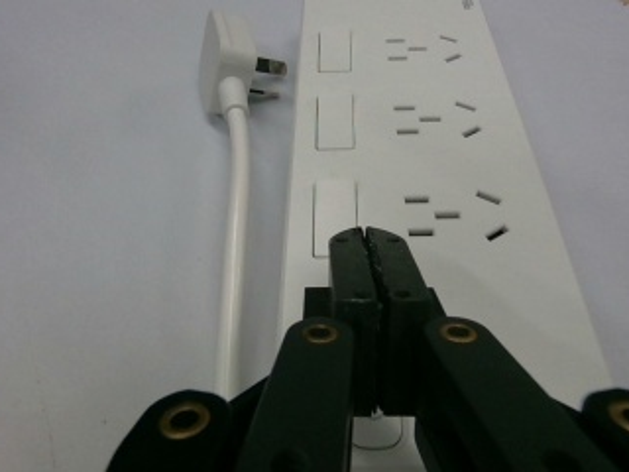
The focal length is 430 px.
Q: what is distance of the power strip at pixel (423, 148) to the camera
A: 14.9 cm.
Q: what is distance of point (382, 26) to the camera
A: 19.1 cm.
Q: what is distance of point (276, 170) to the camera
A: 18.1 cm.
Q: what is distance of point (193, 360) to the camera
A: 13.8 cm.
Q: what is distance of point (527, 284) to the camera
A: 11.8 cm.
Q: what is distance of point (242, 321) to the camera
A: 14.5 cm.
